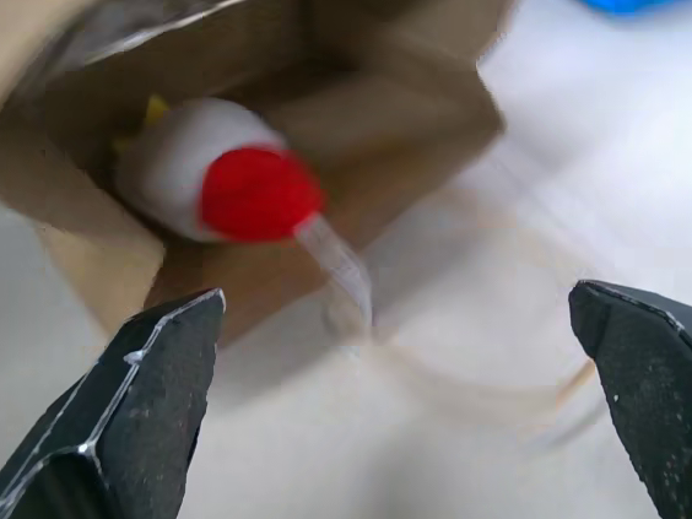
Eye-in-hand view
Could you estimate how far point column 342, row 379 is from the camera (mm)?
184
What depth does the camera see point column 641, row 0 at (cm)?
33.7
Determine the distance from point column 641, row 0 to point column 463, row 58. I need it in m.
0.240
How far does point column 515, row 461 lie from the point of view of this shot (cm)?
16.0
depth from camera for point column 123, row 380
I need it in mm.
64
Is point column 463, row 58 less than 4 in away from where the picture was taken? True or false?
False
